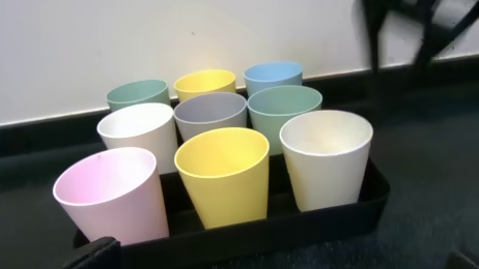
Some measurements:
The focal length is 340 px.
What's the grasp width for the white cup @ (328, 135)? In cm, please. -> 6.7
What's nearer the camera in this picture, the pale green cup @ (279, 102) or the black tray? -> black tray
What's the depth to the white cup @ (328, 135)? In cm, please. -> 31.9
